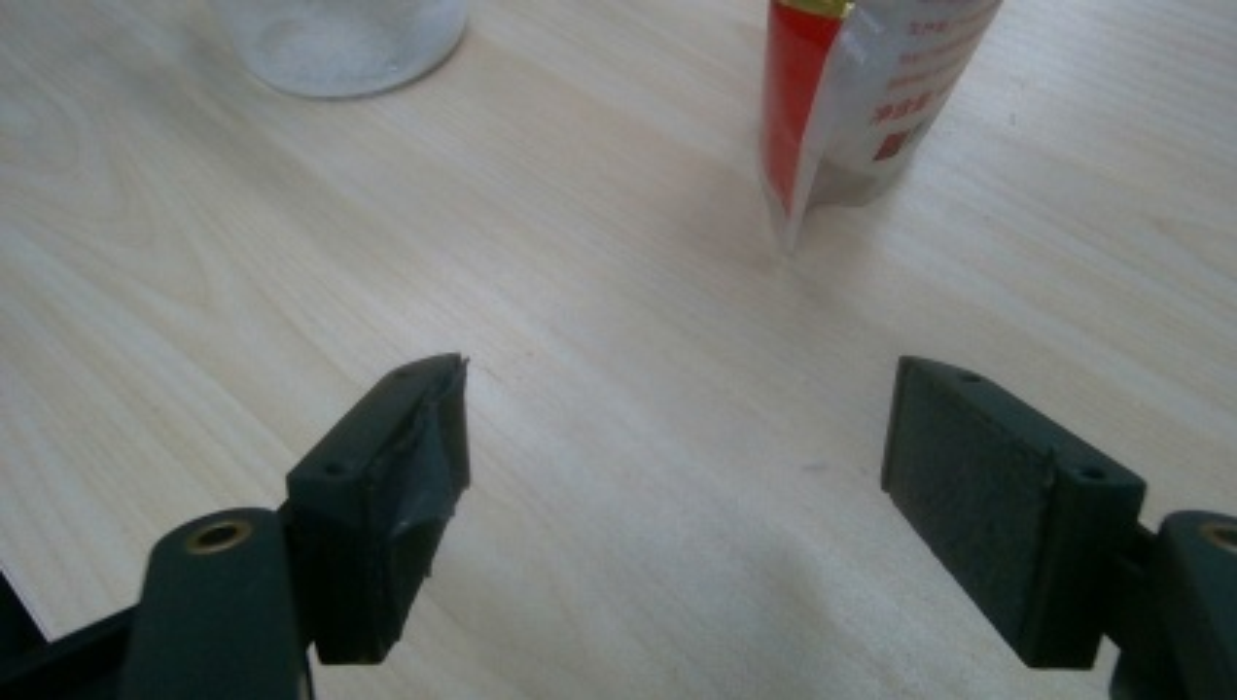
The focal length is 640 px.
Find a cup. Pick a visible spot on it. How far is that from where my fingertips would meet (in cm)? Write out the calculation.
Where the fingertips would meet: pixel (667, 387), depth ≈ 11.2 cm
Cup: pixel (325, 48), depth ≈ 20.9 cm
Forward = object depth - fingertip depth = 20.9 - 11.2 = 9.7 cm
Right of the fingertips ≈ -10.6 cm
Down from the fingertips ≈ -10.7 cm
Total distance = √(forward² + right² + down²) = √(9.7² + (-10.6)² + (-10.7)²) = 17.9 cm
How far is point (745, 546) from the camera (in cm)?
12.8
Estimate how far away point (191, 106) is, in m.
0.207
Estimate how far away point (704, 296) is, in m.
0.162
